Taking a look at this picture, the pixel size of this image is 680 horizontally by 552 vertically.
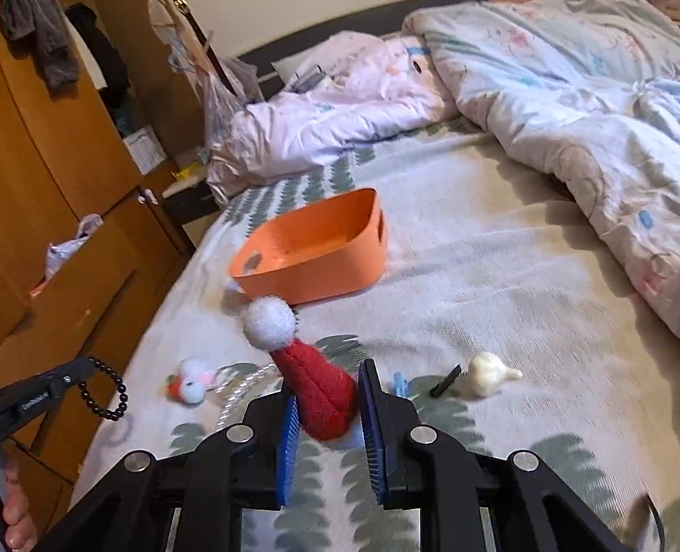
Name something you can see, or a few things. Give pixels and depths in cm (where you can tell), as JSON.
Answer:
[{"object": "white clip", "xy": [486, 375], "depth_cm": 22.3}, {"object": "white-and-orange fluffy clip", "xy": [189, 381], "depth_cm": 32.6}, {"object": "orange basket", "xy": [313, 257]}, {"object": "black bead bracelet", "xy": [106, 392]}, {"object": "red Santa hat clip", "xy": [321, 392], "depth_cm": 10.0}]

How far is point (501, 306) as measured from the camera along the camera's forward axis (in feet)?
0.941

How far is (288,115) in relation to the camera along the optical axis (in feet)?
2.574

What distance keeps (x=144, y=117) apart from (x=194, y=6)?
65.9 cm

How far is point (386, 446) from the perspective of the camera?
0.073 m

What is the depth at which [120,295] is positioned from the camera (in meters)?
1.015

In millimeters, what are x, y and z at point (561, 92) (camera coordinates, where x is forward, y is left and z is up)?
(589, -522, 432)

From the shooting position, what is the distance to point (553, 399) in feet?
0.674

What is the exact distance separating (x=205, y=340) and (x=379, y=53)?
3.000 ft

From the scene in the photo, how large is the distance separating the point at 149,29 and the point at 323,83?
104.6cm

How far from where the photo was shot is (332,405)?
102 mm

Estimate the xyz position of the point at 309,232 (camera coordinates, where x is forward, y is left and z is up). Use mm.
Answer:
(501, 45, 64)

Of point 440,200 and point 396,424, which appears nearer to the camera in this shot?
point 396,424

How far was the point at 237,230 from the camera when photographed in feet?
2.166

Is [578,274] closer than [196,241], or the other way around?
[578,274]

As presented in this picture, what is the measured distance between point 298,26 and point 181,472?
5.542ft

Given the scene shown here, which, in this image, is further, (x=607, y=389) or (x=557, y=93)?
(x=557, y=93)

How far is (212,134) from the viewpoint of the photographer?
116.1 cm
